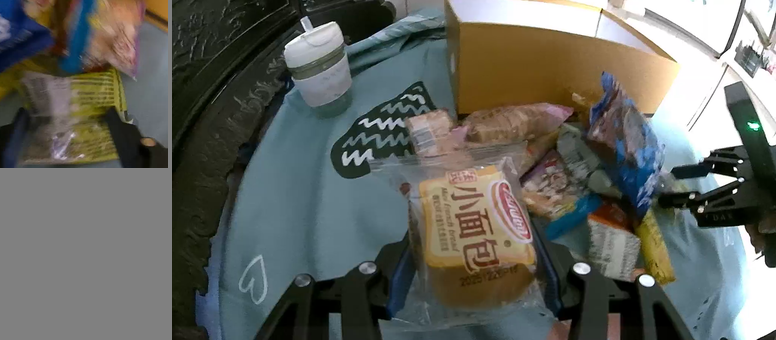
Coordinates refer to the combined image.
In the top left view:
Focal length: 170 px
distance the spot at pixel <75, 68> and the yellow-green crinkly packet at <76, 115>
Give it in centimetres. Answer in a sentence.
The real-world distance between the spot at pixel <75, 68> and the yellow-green crinkly packet at <76, 115> is approximately 3.4 cm.
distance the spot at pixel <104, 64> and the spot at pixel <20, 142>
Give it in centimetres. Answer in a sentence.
The real-world distance between the spot at pixel <104, 64> and the spot at pixel <20, 142> is approximately 8.2 cm.
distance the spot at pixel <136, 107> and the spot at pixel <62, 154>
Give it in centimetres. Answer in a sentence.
The real-world distance between the spot at pixel <136, 107> and the spot at pixel <62, 154> is approximately 8.2 cm.
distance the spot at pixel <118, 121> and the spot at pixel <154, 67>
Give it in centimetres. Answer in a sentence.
The real-world distance between the spot at pixel <118, 121> and the spot at pixel <154, 67> is approximately 9.1 cm.
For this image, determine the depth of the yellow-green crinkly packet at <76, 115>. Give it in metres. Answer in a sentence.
The yellow-green crinkly packet at <76, 115> sits 0.118 m from the camera.
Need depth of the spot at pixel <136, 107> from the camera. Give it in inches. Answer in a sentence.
The distance between the lens and the spot at pixel <136, 107> is 6.0 in.
